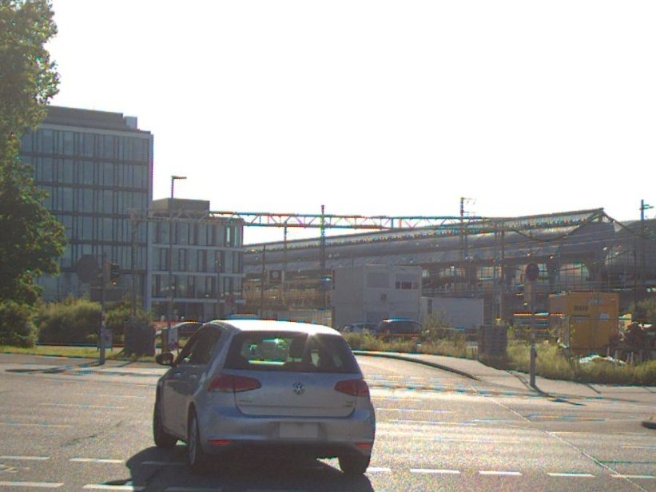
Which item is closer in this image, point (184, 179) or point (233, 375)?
point (233, 375)

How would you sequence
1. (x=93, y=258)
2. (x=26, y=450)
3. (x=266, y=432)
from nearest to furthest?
(x=266, y=432)
(x=26, y=450)
(x=93, y=258)

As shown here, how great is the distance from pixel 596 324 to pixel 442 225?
1115 centimetres

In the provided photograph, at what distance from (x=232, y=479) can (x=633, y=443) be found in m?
7.47

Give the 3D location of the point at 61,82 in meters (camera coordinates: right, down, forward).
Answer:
(-11.10, -6.49, 56.01)

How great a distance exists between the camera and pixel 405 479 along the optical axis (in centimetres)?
1235

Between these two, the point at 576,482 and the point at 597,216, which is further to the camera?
the point at 597,216

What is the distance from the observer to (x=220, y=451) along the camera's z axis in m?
11.6

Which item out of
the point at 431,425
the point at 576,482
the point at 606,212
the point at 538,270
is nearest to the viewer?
the point at 576,482

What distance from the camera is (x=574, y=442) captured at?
1721 centimetres

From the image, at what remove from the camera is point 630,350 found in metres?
51.7

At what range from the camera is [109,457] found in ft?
45.3

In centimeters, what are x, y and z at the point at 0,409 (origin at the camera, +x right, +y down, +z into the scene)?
(-499, 239, 2033)

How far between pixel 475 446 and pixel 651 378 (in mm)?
26468

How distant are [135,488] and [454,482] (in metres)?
3.01

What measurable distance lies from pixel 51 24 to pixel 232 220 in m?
13.4

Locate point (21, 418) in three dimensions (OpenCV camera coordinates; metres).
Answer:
(-4.27, 2.32, 18.55)

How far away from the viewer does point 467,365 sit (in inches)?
1852

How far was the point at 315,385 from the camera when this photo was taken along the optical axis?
11.7 m

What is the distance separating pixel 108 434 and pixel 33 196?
4281 cm

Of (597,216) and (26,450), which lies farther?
(597,216)

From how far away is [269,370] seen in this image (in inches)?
458

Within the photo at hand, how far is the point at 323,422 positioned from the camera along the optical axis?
457 inches
